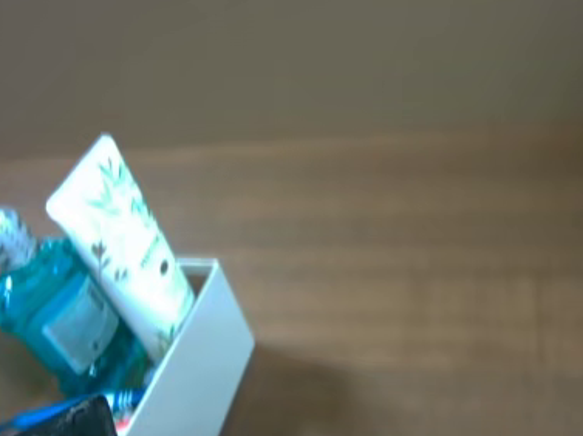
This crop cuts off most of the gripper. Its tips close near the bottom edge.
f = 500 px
### Do you need to move left to be aligned with the translucent teal bottle?
1) Yes
2) No
1

### how far in front of the tool tip is the translucent teal bottle, along the approach
1) 10.3 cm
2) 15.4 cm
3) 23.0 cm
4) 6.9 cm
3

